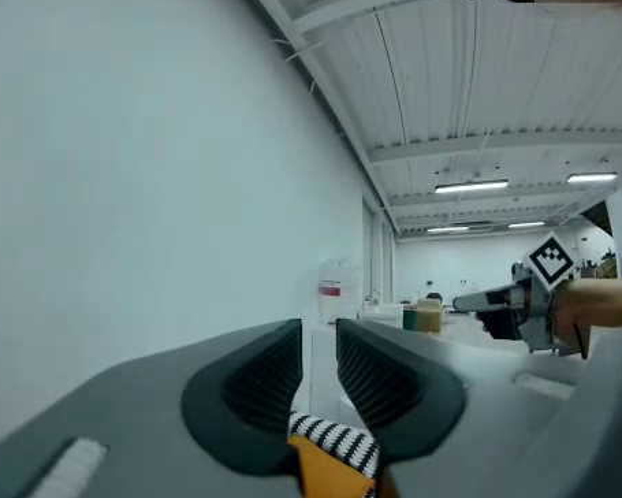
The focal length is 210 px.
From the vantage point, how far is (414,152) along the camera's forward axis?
2.385 m

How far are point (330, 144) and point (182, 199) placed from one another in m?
1.674

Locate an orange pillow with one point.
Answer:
(327, 486)

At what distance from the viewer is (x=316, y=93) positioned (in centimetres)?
168.7

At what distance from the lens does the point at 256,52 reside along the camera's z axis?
0.929 m

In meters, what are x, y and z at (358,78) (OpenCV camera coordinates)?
(0.428, -1.575, 1.501)

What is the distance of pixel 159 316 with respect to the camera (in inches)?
23.21

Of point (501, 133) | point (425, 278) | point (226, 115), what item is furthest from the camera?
point (425, 278)

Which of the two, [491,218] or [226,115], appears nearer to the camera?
[226,115]

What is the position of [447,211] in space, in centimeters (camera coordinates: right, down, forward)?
(324.6, -83.6, 424.7)

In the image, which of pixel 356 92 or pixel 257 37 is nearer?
pixel 257 37

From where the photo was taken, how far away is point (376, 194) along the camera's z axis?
13.062 ft

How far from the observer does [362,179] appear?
10.209ft

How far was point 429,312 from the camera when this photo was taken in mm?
4372

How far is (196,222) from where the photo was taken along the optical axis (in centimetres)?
72.4

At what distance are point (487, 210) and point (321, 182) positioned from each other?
4804 mm

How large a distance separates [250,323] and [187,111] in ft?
3.141

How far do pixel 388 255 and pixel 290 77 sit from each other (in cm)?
448.6
